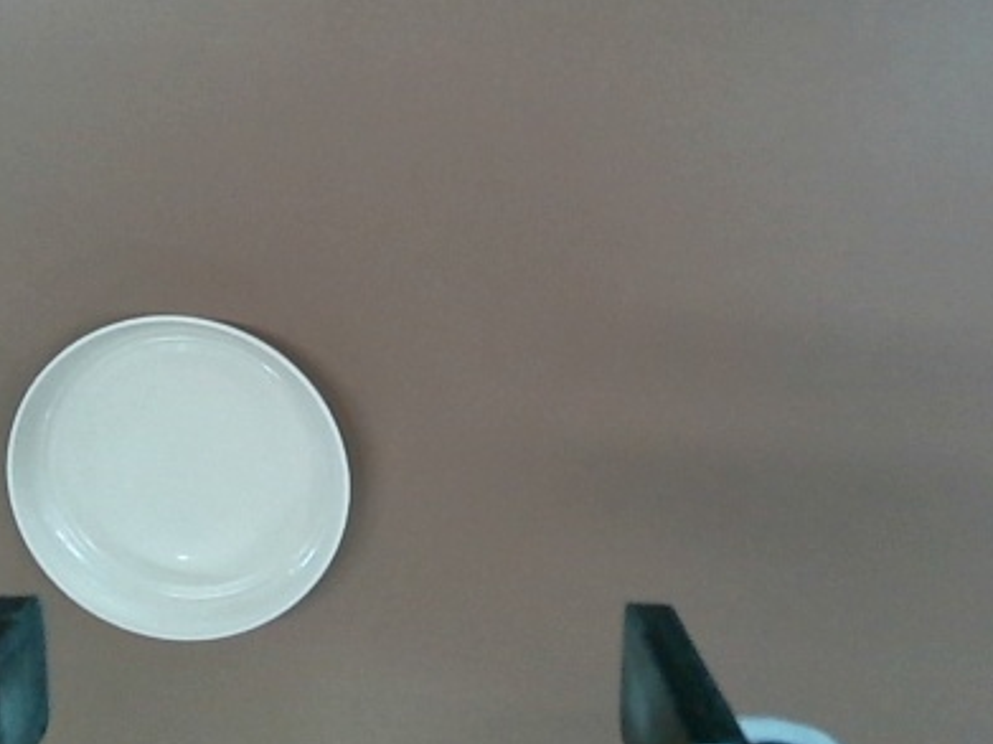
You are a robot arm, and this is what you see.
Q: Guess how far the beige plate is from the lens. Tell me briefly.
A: Somewhere near 0.585 meters.
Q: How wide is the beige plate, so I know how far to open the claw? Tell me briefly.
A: 0.199 meters, roughly.
